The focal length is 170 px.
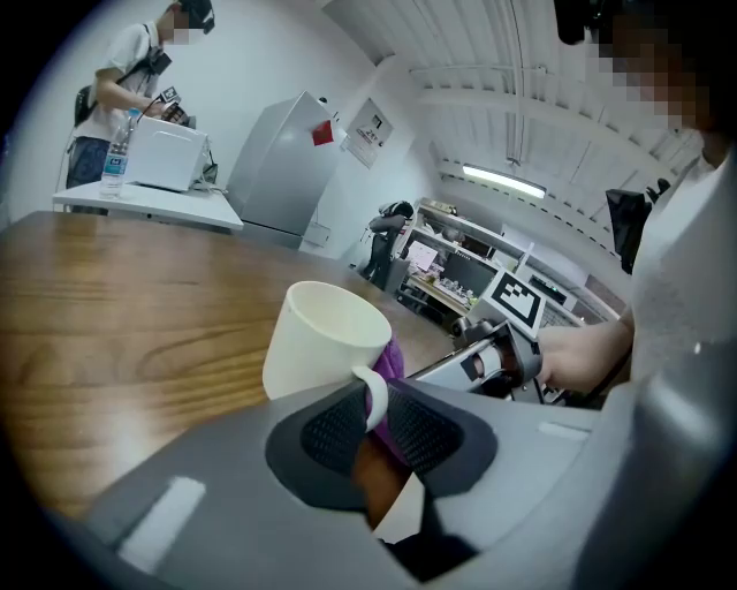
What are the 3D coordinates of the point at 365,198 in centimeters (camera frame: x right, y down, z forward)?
(-7.1, -121.4, 203.5)

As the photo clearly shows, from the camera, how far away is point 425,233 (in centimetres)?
311.6

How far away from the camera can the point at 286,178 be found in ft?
3.079

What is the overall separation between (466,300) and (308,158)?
2.253 metres

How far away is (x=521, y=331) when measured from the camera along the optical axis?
13.1 cm

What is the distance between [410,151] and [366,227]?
1.436 metres

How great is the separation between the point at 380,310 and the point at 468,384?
34.4cm

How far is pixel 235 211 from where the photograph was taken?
0.908 metres

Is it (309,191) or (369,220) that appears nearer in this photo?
(309,191)

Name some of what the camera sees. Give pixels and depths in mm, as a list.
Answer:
- mug [324,342]: 109 mm
- cloth [392,361]: 163 mm

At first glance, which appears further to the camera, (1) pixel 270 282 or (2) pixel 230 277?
(1) pixel 270 282

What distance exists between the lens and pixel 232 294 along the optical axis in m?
0.217

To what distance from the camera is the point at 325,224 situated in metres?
1.842

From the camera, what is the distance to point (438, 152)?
2.740 metres

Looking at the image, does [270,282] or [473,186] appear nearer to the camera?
[270,282]

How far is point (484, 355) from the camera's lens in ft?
0.455

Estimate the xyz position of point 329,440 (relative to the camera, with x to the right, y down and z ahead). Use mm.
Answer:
(-21, 74, 71)

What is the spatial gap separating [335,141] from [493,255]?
126.06 inches
